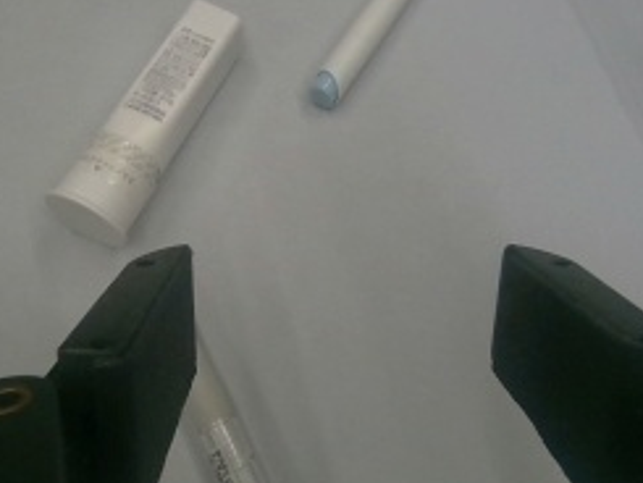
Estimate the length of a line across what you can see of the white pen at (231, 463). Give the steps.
Actual span ≈ 1.4 cm
Edges: (210, 475), (254, 452)
Span in the image = sqrt((254 - 210)^2 + (475 - 452)^2) = 50 px
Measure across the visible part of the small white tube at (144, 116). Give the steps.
Actual span ≈ 2.2 cm
Edges: (122, 103), (183, 140)
Span in the image = sqrt((183 - 122)^2 + (140 - 103)^2) = 71 px
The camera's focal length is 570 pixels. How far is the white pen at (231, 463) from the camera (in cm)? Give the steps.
Distance from the camera = focal length * actual span / span in the image = 570 * 1.4 / 50 = 16.0 cm
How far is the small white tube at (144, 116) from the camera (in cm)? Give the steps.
Distance from the camera = focal length * actual span / span in the image = 570 * 2.2 / 71 = 17.7 cm
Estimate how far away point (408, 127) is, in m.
0.215
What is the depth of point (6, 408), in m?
0.065
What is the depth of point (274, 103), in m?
0.211
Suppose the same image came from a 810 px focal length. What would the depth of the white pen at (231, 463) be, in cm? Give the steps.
Distance from the camera = focal length * actual span / span in the image = 810 * 1.4 / 50 = 22.7 cm
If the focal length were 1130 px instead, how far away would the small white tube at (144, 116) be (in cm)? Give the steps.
Distance from the camera = focal length * actual span / span in the image = 1130 * 2.2 / 71 = 35.0 cm
